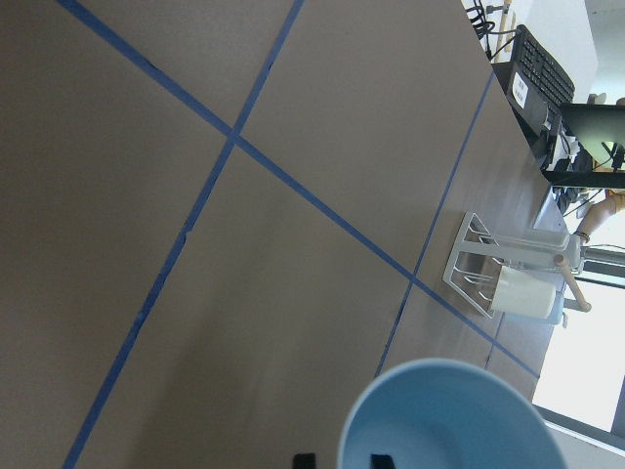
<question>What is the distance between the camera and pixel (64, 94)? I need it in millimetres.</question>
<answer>330 millimetres.</answer>
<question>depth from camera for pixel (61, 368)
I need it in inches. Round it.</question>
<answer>14 inches.</answer>
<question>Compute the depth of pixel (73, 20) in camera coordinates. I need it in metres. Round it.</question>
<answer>0.33 metres.</answer>
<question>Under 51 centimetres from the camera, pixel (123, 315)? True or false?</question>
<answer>True.</answer>
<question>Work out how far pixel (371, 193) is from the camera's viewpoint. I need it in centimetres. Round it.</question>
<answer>61 centimetres.</answer>
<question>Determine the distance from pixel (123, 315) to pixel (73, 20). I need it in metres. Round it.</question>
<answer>0.23 metres.</answer>
